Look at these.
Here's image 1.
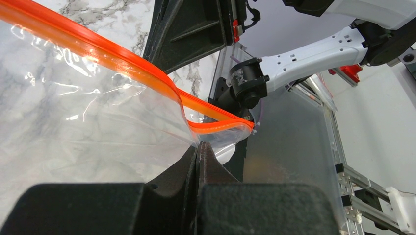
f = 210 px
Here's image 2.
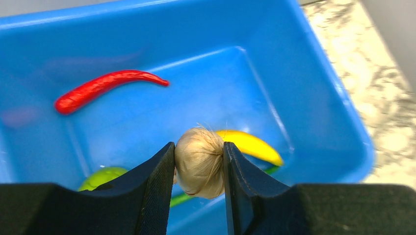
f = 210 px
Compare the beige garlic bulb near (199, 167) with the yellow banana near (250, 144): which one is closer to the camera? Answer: The beige garlic bulb
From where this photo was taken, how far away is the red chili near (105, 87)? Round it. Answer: Around 31 cm
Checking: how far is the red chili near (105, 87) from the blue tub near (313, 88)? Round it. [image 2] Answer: Around 31 cm
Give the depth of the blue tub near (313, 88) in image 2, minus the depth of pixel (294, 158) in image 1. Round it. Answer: -30 cm
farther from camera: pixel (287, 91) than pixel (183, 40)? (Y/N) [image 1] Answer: Y
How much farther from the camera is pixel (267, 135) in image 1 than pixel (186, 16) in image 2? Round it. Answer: 31 cm
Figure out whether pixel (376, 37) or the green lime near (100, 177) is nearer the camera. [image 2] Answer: The green lime near (100, 177)
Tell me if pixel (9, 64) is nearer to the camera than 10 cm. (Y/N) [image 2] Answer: N
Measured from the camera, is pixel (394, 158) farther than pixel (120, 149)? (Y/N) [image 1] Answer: Y
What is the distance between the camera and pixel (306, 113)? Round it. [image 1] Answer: Around 78 cm
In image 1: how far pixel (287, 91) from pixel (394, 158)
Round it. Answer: Around 168 cm
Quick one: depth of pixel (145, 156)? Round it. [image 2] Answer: Around 32 cm
